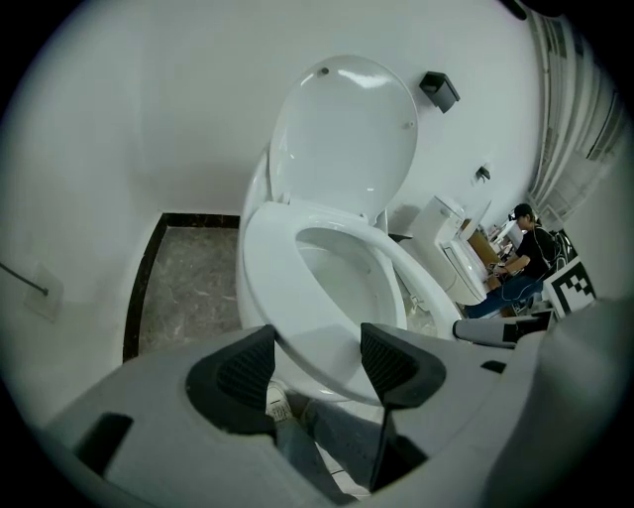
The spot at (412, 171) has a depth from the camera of 77.8 centimeters.
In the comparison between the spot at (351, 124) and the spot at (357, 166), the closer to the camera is the spot at (351, 124).
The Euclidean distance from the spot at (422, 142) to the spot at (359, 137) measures 67.3 centimeters.
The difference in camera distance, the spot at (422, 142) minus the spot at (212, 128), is 23.5 centimeters.
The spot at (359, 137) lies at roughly 30.1 centimeters from the camera.
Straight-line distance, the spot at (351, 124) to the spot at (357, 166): 10.3 centimeters.
